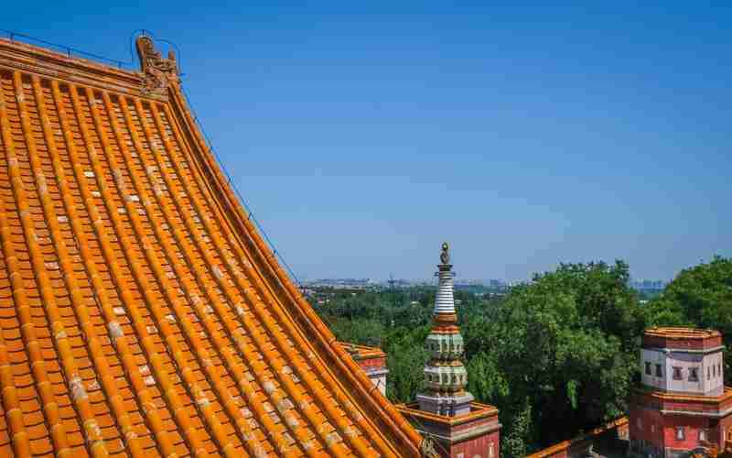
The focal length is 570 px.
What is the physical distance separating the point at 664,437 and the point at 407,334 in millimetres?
29716

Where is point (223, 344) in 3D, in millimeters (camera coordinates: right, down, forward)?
(-1307, 1063, 5199)

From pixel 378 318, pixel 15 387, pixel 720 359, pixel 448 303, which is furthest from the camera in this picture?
pixel 378 318

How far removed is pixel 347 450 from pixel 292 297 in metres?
1.72

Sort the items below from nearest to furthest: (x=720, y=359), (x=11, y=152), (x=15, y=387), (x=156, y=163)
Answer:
(x=15, y=387)
(x=11, y=152)
(x=156, y=163)
(x=720, y=359)

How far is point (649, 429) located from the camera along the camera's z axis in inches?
1033

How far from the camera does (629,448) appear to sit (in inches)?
1102

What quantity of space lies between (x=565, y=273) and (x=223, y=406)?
33.1 meters

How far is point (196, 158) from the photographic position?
6961mm

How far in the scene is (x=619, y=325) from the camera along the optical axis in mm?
31203

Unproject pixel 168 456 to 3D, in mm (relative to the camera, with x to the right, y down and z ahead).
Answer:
(-1402, 1616, 4023)

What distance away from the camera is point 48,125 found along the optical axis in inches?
237

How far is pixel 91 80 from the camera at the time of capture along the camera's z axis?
22.2 ft

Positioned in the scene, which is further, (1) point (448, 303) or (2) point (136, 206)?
(1) point (448, 303)

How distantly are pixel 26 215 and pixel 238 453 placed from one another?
9.35 ft

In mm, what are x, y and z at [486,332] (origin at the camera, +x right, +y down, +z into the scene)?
(7872, 6794, 37031)

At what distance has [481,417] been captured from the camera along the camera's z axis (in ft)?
57.1

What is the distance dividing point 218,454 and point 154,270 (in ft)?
6.56

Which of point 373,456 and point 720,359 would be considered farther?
point 720,359

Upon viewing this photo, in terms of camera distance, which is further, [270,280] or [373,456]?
[270,280]

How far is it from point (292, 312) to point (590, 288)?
29.6 m

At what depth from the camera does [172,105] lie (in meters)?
7.47

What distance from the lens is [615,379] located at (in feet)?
89.7
